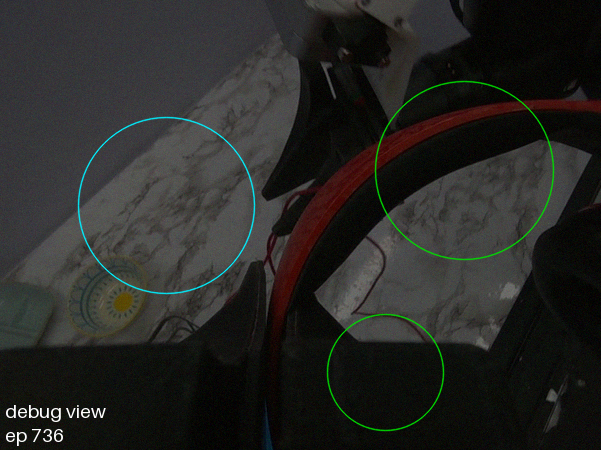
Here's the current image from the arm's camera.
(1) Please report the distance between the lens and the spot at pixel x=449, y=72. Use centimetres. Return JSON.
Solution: {"value_cm": 20.2}
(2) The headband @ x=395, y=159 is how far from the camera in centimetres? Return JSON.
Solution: {"value_cm": 9.6}
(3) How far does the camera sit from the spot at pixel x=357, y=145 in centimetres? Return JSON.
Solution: {"value_cm": 20.1}
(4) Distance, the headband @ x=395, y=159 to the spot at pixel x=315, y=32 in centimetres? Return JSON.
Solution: {"value_cm": 7.9}
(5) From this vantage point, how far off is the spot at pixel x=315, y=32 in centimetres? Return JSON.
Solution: {"value_cm": 14.4}
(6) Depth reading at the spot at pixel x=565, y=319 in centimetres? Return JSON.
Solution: {"value_cm": 13.8}
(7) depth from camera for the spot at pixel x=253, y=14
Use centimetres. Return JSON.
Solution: {"value_cm": 79.0}
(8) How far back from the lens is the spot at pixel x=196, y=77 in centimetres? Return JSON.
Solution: {"value_cm": 75.7}
